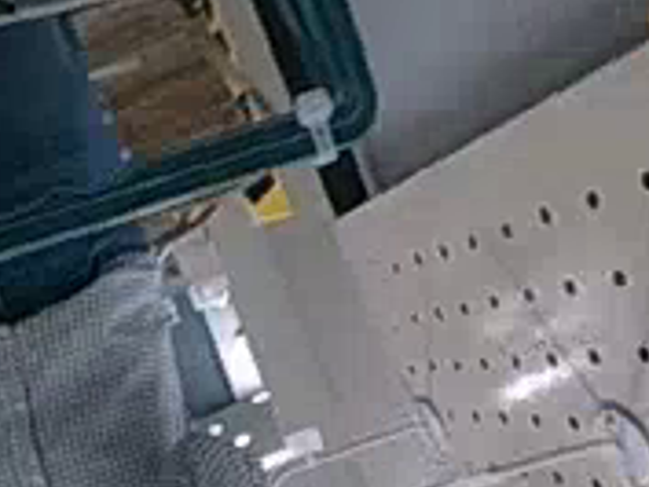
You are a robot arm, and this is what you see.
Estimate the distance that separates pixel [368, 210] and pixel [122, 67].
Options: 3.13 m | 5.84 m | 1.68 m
1.68 m

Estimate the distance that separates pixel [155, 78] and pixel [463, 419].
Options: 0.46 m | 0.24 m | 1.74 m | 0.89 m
1.74 m

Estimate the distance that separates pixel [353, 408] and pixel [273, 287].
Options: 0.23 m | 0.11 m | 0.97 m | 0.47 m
0.47 m

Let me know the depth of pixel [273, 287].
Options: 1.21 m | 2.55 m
2.55 m

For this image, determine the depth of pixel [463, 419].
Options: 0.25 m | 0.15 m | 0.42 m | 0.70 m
0.42 m

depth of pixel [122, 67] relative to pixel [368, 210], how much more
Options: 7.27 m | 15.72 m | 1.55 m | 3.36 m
1.55 m

